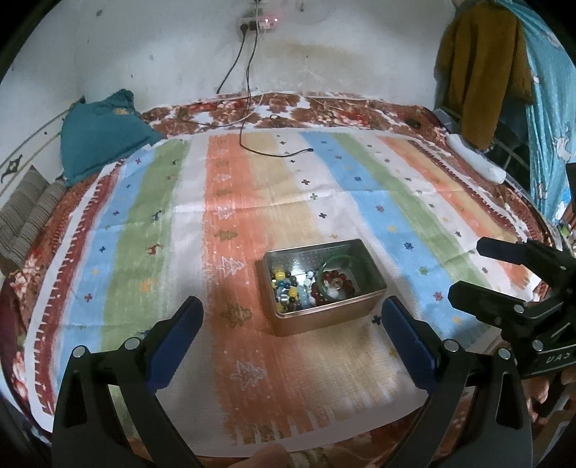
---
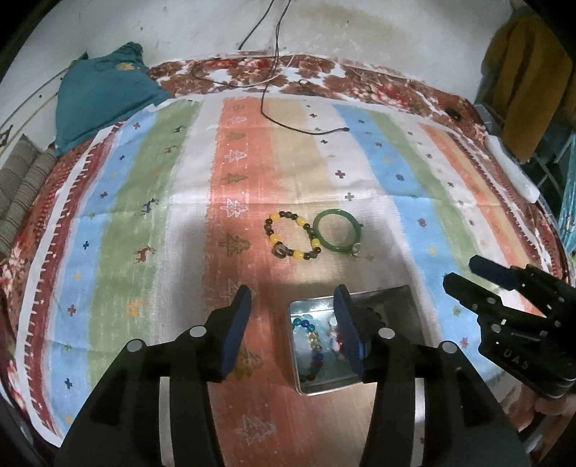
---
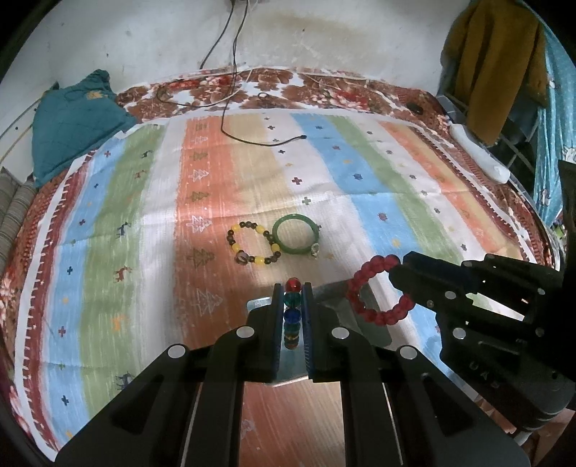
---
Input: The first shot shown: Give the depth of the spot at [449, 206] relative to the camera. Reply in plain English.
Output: Somewhere near 20 inches.
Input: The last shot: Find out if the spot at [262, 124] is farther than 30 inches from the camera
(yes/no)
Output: No.
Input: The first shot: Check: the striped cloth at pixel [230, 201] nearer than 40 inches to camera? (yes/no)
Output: Yes.
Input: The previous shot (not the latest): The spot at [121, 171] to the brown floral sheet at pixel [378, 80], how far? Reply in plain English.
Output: Best guess: 37 inches.
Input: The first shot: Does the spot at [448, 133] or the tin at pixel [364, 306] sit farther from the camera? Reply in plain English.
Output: The spot at [448, 133], I'd say.
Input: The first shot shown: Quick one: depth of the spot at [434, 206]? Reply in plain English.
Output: I'd estimate 20 inches.
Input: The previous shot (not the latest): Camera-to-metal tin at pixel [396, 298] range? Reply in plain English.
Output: 9 inches.
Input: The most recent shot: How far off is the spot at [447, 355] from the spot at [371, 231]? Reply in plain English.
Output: Roughly 13 inches in a straight line.
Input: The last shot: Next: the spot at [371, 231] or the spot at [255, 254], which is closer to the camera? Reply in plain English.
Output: Going with the spot at [255, 254].
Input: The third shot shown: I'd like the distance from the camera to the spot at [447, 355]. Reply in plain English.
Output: Roughly 3 inches from the viewpoint.
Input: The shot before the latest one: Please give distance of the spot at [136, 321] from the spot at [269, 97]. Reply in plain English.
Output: approx 24 inches
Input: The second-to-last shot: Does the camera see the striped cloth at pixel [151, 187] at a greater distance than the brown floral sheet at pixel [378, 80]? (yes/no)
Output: No.
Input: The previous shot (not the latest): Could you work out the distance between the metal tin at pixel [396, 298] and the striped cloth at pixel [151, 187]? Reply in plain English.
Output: Estimated: 16 inches.
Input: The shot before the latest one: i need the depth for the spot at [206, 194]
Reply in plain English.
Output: That's 13 inches.
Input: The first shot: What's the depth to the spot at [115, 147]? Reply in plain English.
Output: About 21 inches.
